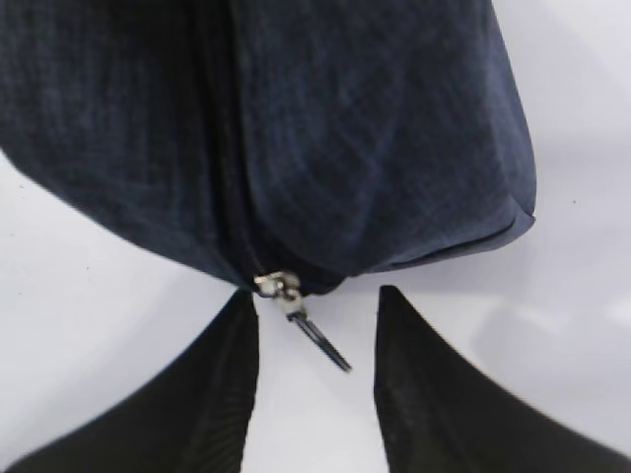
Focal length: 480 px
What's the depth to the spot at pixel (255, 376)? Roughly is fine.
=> 12cm
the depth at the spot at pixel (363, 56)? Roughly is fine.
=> 6cm
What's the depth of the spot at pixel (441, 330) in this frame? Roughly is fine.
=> 22cm
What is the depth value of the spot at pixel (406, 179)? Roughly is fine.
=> 8cm
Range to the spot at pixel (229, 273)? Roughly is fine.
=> 8cm
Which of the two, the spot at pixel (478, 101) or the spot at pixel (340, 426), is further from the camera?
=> the spot at pixel (340, 426)
